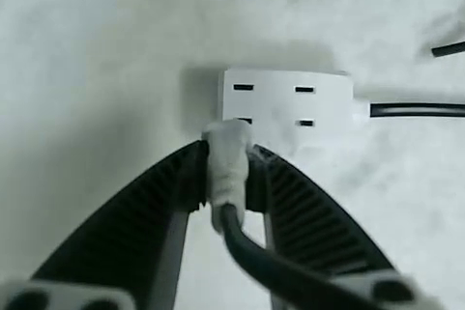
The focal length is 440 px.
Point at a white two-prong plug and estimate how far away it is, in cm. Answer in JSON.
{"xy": [227, 151], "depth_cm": 12.8}
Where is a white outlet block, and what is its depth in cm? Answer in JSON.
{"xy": [286, 101], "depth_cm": 16.8}
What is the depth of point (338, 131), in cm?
17.0
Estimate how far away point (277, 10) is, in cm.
18.1
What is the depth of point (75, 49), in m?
0.18
